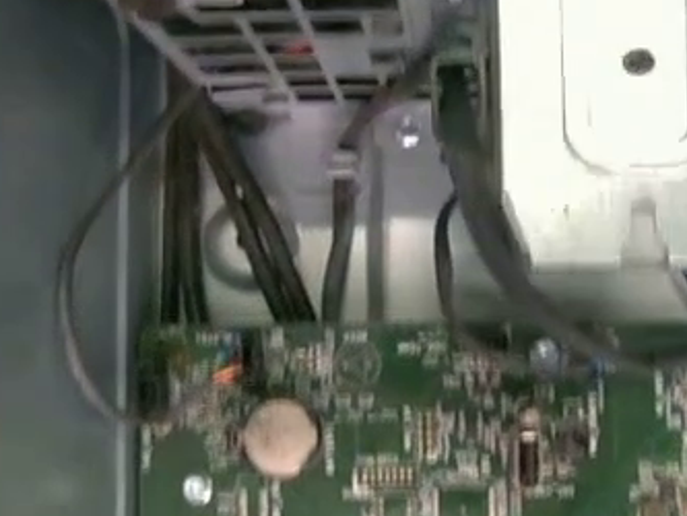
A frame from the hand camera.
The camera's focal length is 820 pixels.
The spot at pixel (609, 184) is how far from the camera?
Looks like 138 millimetres.

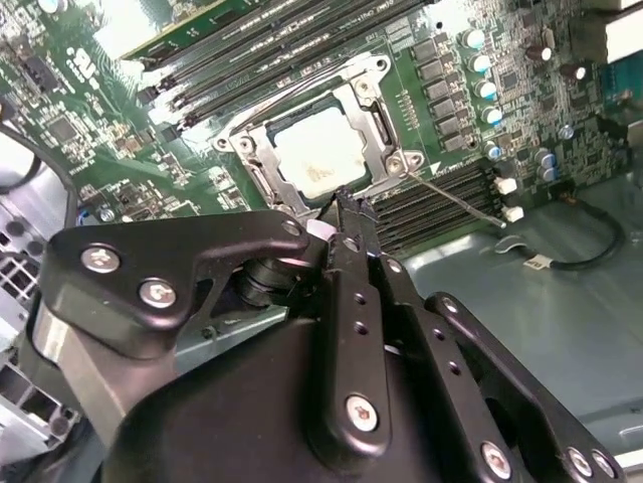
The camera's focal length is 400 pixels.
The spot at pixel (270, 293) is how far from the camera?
Looks like 109 millimetres.

